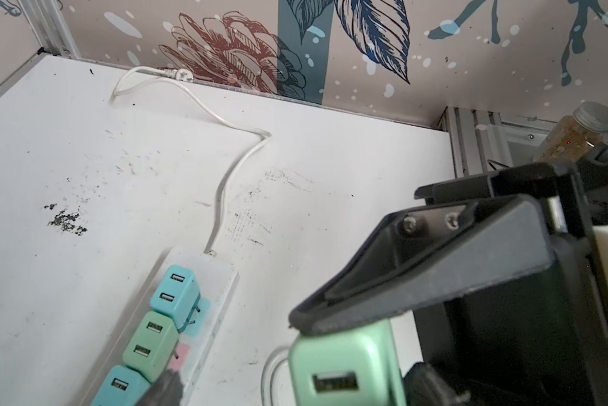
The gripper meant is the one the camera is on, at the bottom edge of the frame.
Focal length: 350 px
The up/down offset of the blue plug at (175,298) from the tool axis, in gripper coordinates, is 13 cm down.
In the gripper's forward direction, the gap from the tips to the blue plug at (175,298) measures 17 cm.
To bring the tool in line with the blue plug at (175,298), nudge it left.
